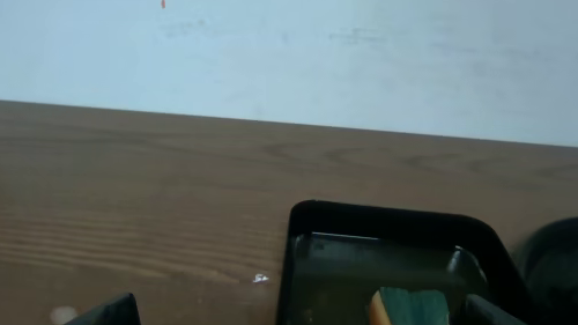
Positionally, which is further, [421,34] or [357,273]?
[421,34]

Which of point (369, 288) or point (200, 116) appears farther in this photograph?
point (200, 116)

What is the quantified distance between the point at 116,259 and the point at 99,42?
37.6cm

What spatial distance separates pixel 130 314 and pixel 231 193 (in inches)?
13.05

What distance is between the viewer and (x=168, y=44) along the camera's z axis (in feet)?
1.83

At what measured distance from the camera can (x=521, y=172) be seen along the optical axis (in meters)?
0.51

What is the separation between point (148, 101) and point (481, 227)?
50.6 centimetres

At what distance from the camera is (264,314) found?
28.5cm

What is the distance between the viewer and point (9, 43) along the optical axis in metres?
0.58

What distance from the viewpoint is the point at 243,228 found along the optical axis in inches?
14.78

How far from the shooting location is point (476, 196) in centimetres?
45.4

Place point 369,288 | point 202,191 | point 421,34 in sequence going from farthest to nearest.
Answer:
point 421,34, point 202,191, point 369,288

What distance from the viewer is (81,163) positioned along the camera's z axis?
0.47 metres

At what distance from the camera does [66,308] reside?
280mm

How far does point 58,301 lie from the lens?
0.934 feet

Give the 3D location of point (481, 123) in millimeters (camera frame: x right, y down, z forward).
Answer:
(307, -62, 593)

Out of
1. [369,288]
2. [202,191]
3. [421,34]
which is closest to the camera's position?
[369,288]

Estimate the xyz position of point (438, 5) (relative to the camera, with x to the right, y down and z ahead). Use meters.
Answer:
(0.202, -0.212, 0.510)

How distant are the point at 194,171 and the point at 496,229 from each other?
35.2cm

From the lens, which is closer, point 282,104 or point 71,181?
point 71,181

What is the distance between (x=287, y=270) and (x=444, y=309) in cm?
12.6

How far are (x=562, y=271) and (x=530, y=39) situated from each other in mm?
347

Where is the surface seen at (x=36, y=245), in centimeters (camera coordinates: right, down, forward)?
(-22.7, 7.5, 33.7)
